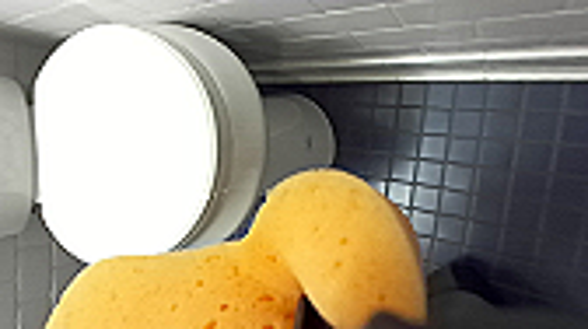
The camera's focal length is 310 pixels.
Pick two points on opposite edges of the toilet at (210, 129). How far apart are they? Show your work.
Actual span ≈ 55.6 cm
Opposite edges: (37, 150), (322, 116)
Span in the image = √((322 - 37)² + (150 - 116)²) = 287 px
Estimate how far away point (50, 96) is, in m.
0.51
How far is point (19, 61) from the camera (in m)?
0.71
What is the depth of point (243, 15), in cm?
41.6
